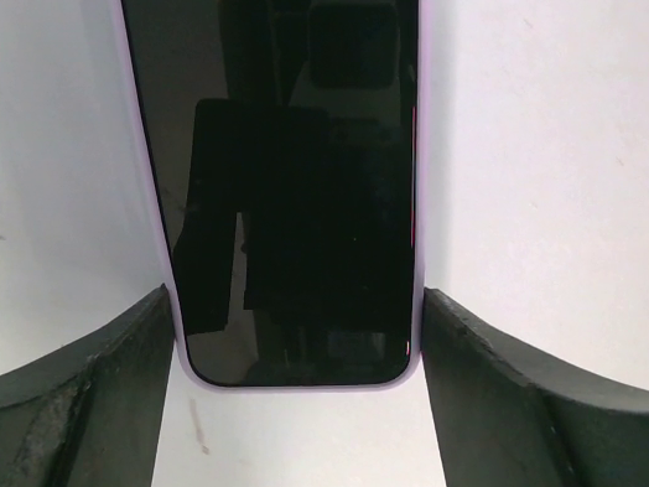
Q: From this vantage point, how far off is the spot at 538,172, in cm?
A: 14.7 centimeters
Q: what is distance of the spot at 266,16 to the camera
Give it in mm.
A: 105 millimeters
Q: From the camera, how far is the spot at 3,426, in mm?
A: 58 millimeters
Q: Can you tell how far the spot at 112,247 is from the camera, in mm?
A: 141 millimeters
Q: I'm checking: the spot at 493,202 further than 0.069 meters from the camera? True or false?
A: True
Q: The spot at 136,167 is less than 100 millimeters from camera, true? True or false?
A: False
